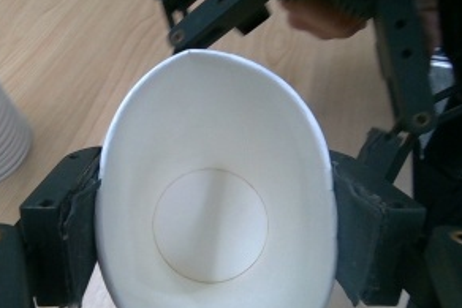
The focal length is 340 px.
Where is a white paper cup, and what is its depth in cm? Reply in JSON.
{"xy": [209, 225], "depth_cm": 13.6}
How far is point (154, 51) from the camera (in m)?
0.30
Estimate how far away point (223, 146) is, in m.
0.13
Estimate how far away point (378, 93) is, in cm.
25.7
